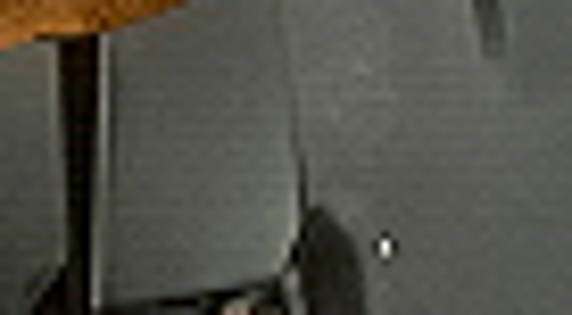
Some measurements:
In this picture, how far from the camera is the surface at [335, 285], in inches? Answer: approx. 16.9 in
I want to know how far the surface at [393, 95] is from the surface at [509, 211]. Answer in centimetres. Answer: approx. 9.8 cm
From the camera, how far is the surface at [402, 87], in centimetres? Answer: approx. 43.9 cm
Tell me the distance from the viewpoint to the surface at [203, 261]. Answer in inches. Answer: approx. 20.8 in
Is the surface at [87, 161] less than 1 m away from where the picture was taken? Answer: yep
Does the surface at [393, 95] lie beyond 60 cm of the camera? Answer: nope
